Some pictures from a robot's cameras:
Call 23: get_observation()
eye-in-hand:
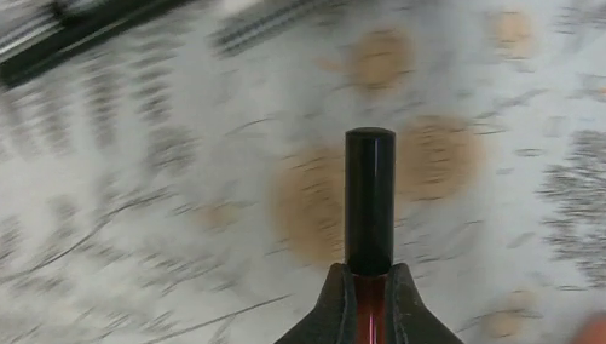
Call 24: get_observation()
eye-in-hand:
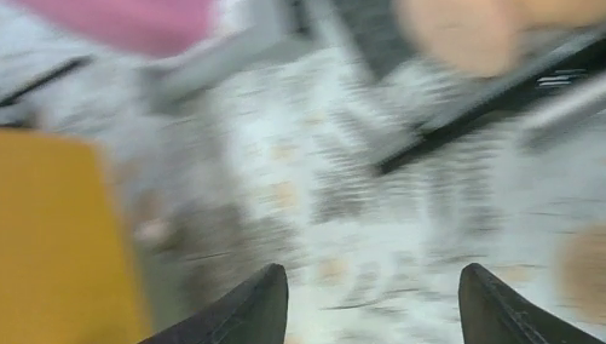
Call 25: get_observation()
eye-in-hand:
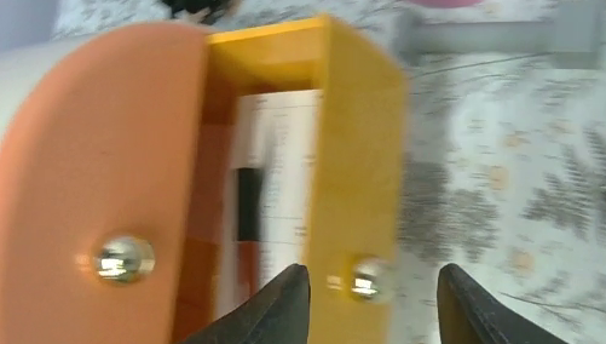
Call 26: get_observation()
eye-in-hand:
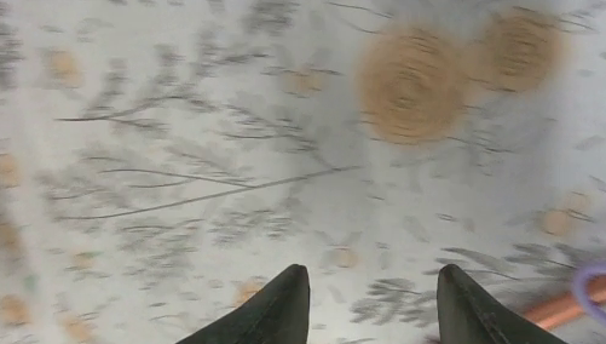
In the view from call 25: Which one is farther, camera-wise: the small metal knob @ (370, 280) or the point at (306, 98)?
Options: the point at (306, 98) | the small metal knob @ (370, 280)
the point at (306, 98)

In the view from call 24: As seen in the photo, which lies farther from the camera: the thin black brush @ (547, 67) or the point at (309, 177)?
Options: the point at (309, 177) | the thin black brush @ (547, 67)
the point at (309, 177)

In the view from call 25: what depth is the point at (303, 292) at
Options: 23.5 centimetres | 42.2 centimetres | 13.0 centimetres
13.0 centimetres

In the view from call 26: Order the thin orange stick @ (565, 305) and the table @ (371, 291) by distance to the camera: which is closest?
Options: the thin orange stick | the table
the thin orange stick

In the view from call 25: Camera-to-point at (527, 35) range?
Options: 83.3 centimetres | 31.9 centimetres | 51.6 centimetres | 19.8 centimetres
31.9 centimetres

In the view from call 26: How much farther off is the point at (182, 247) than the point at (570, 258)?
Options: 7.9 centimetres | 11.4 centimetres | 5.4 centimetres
5.4 centimetres

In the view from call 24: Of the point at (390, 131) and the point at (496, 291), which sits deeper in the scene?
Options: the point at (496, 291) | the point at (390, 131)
the point at (390, 131)

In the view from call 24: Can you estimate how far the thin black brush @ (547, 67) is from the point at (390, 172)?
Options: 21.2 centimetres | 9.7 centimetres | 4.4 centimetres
9.7 centimetres

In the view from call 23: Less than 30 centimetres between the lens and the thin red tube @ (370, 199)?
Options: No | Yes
Yes

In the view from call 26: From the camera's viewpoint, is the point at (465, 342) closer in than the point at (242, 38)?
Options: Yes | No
Yes

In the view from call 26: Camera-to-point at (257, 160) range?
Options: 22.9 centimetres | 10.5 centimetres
22.9 centimetres

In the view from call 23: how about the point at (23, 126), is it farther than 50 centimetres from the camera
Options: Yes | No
No

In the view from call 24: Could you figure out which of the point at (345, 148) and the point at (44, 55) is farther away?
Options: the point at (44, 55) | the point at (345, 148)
the point at (44, 55)

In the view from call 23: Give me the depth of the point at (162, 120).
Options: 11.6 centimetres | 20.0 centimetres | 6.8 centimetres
20.0 centimetres

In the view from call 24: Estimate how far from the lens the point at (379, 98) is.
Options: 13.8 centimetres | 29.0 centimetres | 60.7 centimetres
29.0 centimetres

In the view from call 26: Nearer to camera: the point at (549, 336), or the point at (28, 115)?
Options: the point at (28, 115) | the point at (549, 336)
the point at (549, 336)

